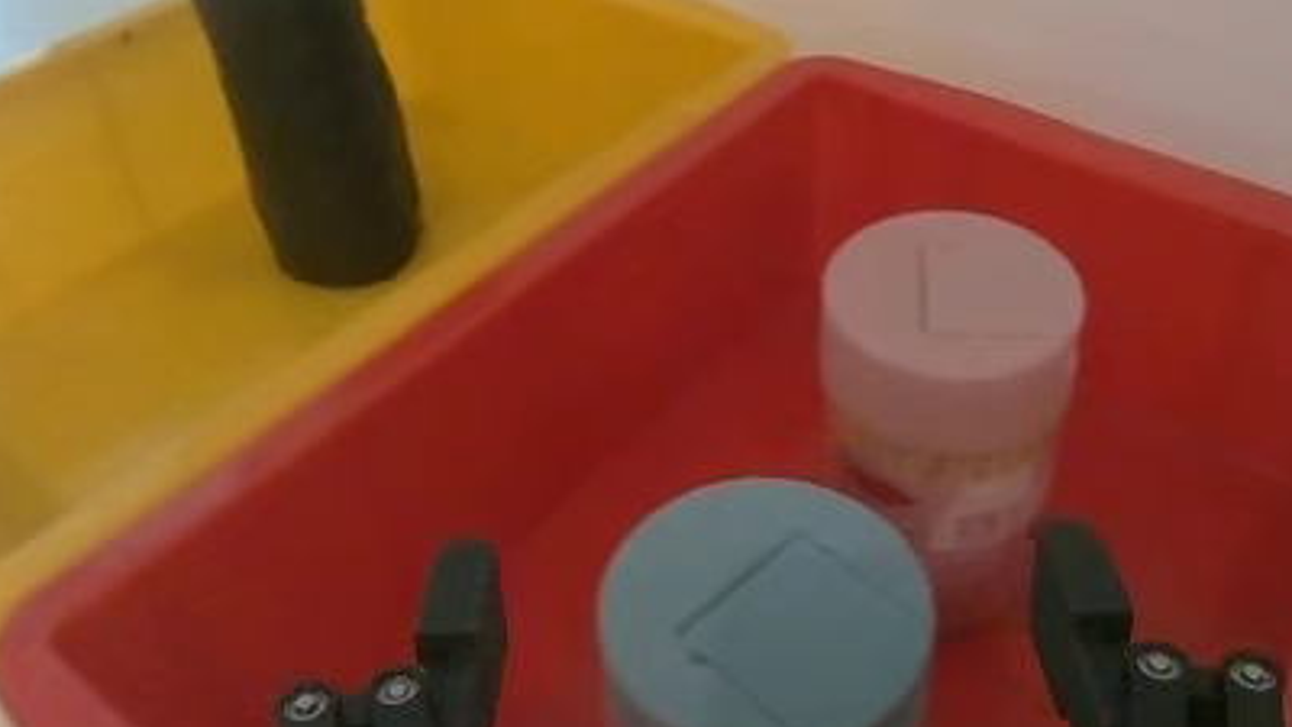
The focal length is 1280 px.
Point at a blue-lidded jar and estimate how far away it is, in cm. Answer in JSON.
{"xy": [763, 644], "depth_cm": 16.9}
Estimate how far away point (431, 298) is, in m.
0.262
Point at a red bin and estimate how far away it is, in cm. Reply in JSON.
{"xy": [1225, 282], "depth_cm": 27.0}
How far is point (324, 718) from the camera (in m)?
0.142
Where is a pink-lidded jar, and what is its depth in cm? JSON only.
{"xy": [954, 360], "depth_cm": 21.3}
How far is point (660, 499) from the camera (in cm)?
30.2
